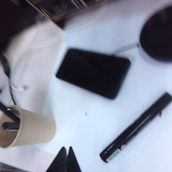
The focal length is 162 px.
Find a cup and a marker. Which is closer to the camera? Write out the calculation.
Cup: pixel (26, 131), depth ~ 27.8 cm
Marker: pixel (136, 127), depth ~ 23.7 cm
Compare the depths: 23.7 < 27.8
Closer: marker
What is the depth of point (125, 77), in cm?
28.7
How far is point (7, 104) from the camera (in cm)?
49.1
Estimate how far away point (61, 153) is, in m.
0.086
